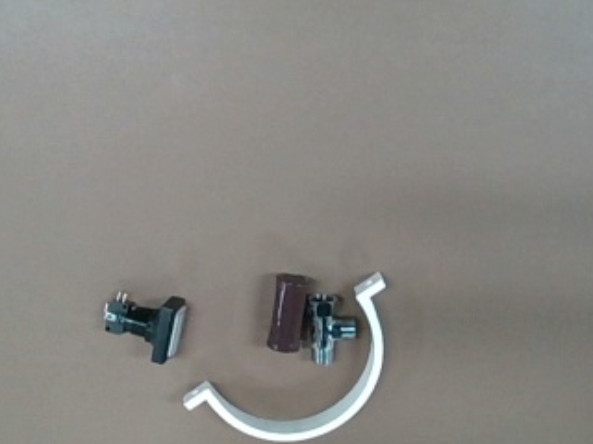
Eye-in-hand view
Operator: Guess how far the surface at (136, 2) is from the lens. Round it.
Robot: About 0.56 m.
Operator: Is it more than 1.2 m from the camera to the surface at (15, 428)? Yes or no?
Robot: No.
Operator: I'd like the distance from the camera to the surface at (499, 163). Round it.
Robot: About 0.60 m.
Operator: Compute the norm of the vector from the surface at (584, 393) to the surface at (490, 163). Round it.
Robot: About 0.23 m.
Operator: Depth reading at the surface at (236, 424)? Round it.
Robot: About 0.61 m.
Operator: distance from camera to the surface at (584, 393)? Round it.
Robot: About 0.64 m.
